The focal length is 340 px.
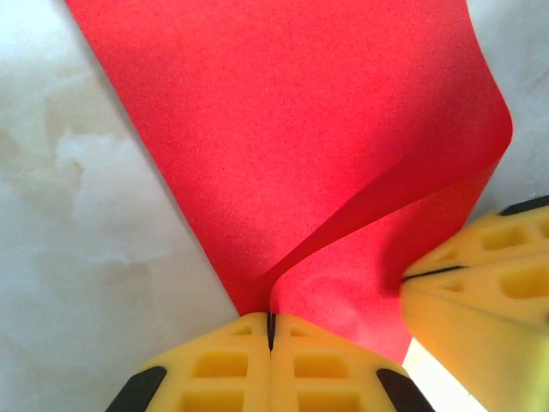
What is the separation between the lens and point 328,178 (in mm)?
91

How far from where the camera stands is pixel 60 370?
0.252 ft

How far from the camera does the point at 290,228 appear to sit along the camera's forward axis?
90 millimetres

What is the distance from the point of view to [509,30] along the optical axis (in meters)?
0.10

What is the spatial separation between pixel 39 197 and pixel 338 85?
0.240 ft

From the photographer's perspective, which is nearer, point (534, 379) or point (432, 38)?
point (534, 379)

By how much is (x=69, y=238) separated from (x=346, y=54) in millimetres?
78

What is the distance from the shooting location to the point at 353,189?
0.10 metres

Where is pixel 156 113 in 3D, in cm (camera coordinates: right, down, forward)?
(-2.4, -2.0, 7.2)

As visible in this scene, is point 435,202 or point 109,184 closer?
point 109,184

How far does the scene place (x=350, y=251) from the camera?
0.10 metres

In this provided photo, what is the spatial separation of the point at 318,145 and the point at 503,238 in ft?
0.19

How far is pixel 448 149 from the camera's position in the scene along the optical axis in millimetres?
103

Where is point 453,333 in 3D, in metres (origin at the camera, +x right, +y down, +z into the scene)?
(0.045, 0.030, 0.081)

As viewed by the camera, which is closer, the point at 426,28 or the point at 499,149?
the point at 426,28

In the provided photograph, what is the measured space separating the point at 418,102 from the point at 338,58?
29 millimetres

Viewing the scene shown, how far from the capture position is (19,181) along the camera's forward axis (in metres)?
0.07
